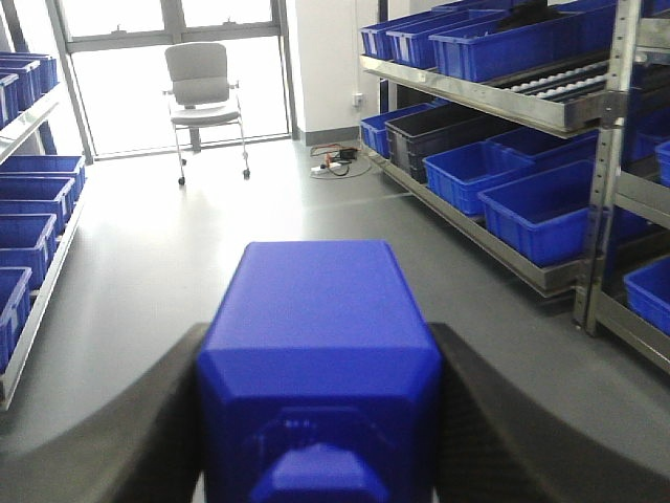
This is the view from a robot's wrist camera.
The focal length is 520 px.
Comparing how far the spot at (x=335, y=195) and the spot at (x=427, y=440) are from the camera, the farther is the spot at (x=335, y=195).
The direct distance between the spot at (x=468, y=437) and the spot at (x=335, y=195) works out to 301 centimeters.
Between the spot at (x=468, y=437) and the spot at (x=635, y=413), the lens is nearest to the spot at (x=468, y=437).
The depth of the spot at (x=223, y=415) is 9 centimeters.
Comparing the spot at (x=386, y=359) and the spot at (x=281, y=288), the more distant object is the spot at (x=281, y=288).
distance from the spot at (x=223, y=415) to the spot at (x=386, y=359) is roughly 3 centimeters
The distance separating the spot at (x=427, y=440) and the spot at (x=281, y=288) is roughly 4 centimeters.
